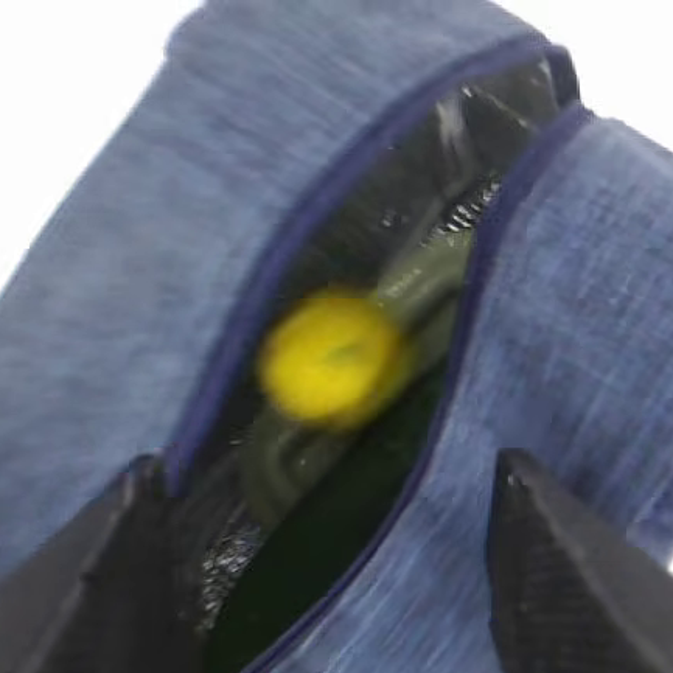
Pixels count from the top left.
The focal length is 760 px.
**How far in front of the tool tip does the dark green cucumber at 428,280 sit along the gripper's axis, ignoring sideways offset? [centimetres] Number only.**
4.7

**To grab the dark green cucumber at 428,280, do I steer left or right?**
right

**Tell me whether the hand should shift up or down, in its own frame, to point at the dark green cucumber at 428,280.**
up

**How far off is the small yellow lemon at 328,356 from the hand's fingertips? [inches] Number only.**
1.5

